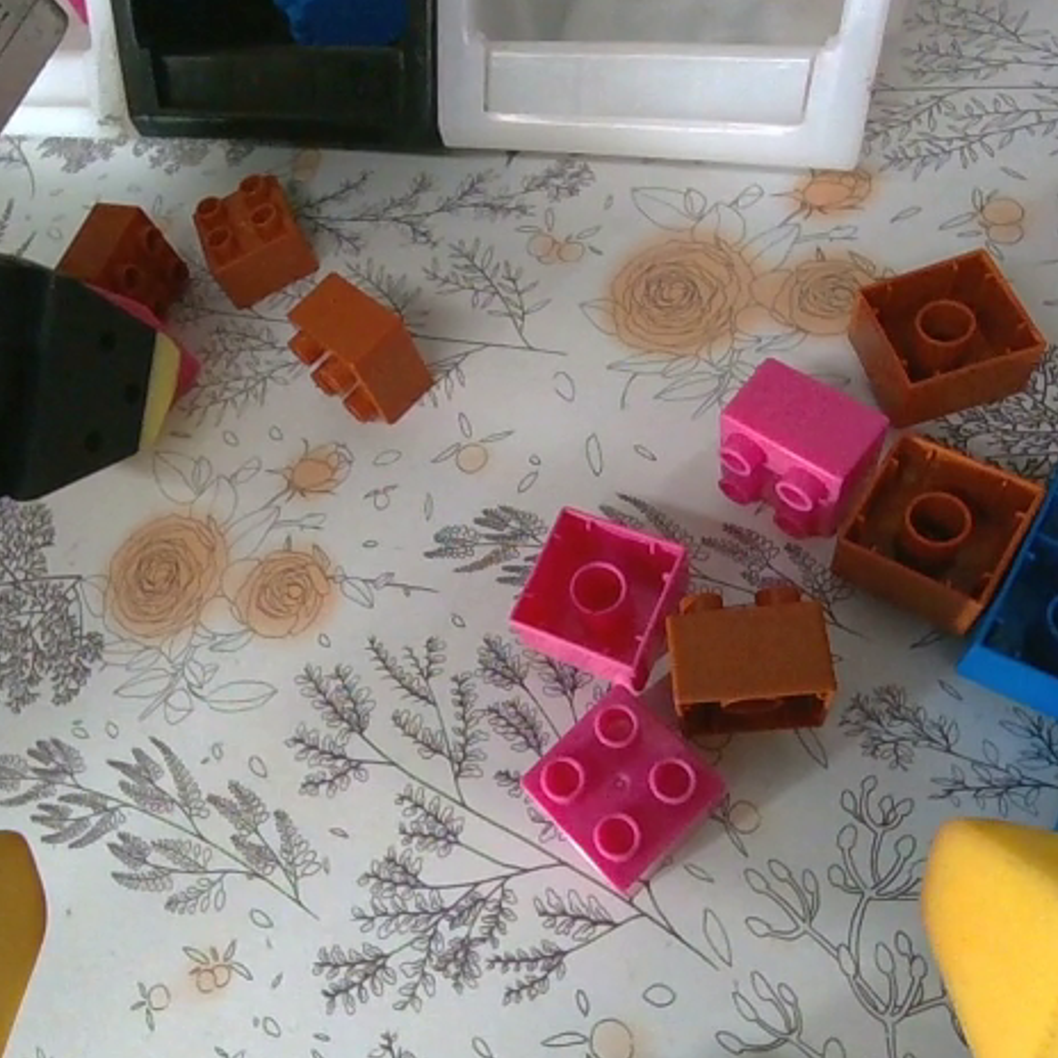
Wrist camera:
Q1. If I drew a straight line from the black container seen at (215, 67) to the white container seen at (746, 76), how long would it be?
Options: 17.2 cm | 71.9 cm | 146.8 cm | 35.2 cm
A1. 17.2 cm

Q2. Quick check: width of the pink lego seen at (796, 441)?
Options: 0.8 cm | 1.6 cm | 3.3 cm
A2. 3.3 cm

Q3. The pink lego seen at (796, 441) or the black container seen at (215, 67): which one is nearer the camera?
Options: the black container | the pink lego
A3. the pink lego

